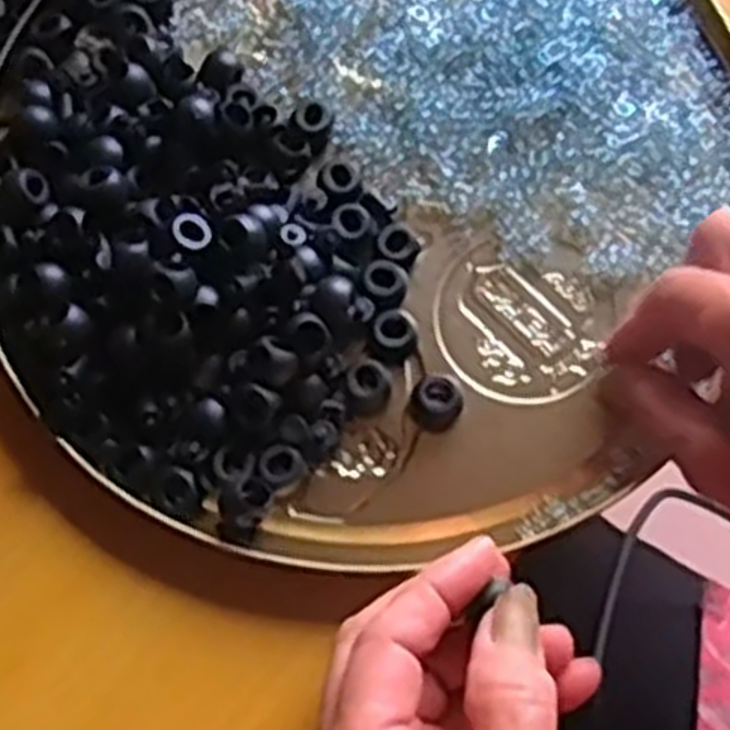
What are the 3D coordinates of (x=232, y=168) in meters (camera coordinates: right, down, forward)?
(-0.048, -0.071, 0.385)

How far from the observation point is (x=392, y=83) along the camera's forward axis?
1.360ft

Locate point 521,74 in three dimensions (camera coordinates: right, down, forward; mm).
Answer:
(60, -112, 411)

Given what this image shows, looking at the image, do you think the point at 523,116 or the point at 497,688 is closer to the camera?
the point at 497,688

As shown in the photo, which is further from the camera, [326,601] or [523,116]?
[523,116]

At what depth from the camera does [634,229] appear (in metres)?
0.400

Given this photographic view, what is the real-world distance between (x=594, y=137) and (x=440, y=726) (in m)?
0.217

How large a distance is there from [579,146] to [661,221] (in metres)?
0.042

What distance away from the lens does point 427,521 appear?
380 mm

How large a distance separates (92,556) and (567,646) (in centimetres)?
16.1

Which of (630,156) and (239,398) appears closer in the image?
(239,398)

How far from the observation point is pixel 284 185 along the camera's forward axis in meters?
0.399

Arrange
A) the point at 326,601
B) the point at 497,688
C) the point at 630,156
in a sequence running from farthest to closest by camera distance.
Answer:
the point at 630,156
the point at 326,601
the point at 497,688

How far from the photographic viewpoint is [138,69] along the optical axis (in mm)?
396

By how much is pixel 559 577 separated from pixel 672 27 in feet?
0.785

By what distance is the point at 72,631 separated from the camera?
14.56 inches

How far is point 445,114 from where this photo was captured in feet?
1.348

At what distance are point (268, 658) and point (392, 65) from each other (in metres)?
0.224

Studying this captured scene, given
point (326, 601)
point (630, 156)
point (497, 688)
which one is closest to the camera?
point (497, 688)

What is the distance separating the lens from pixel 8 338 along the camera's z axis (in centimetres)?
38.2

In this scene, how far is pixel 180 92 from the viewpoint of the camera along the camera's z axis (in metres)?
0.405

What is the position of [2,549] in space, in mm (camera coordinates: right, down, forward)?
(-125, 63, 375)

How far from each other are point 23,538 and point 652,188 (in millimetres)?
260
